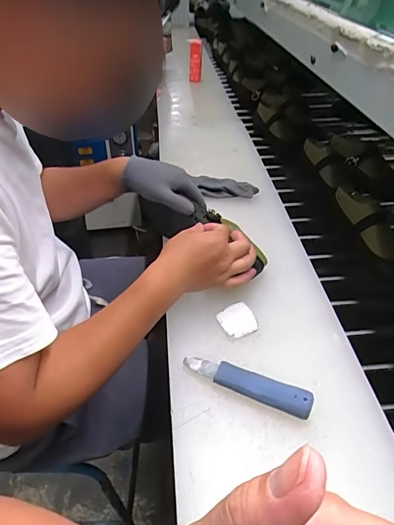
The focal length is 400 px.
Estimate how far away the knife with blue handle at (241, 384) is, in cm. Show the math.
Endpoints: (185, 357), (312, 408)
Real size: about 16.4 cm
Size in pixels = sqrt((312 - 185)^2 + (408 - 357)^2) = 137 px
Distance = focal length * real size / size in pixels = 400 * 16.4 / 137 = 47.9 cm
